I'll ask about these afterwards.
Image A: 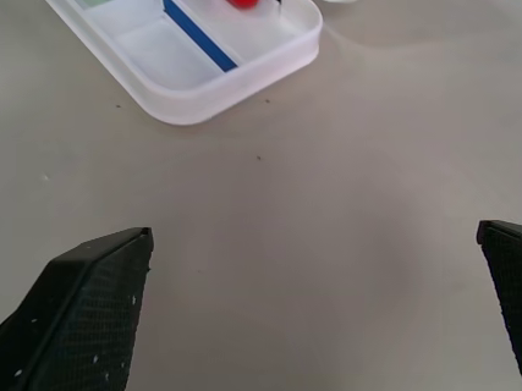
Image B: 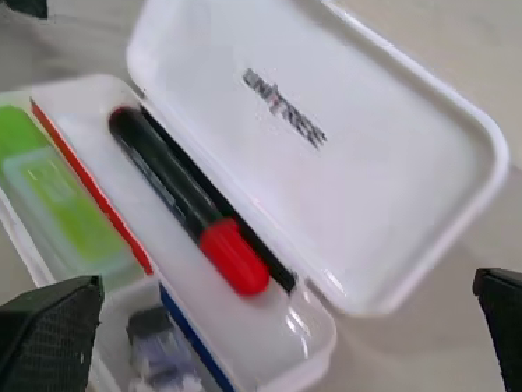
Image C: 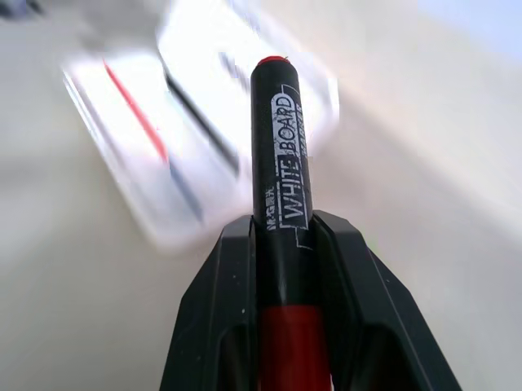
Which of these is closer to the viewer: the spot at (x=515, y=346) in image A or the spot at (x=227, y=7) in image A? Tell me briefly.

Going with the spot at (x=515, y=346) in image A.

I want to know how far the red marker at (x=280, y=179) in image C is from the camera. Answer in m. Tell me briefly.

Depth: 0.091 m.

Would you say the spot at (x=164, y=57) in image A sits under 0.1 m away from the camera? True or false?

false

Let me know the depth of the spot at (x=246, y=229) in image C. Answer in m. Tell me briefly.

0.081 m from the camera.

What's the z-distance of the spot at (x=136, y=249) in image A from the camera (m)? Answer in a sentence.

It's 0.094 m away.

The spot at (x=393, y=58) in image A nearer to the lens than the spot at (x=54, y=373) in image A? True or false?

false

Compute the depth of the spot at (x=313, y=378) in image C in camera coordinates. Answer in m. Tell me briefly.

About 0.066 m from the camera.

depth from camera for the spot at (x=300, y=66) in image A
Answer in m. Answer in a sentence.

That's 0.206 m.

